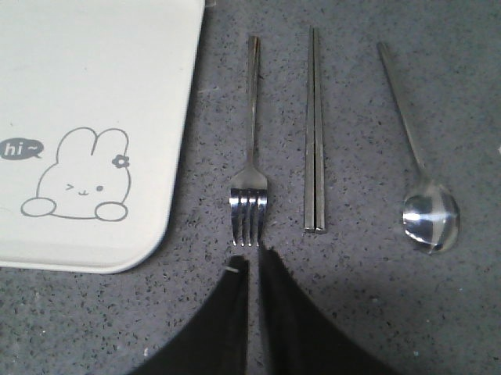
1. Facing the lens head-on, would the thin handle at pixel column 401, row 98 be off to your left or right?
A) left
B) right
A
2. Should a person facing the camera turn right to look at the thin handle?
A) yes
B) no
B
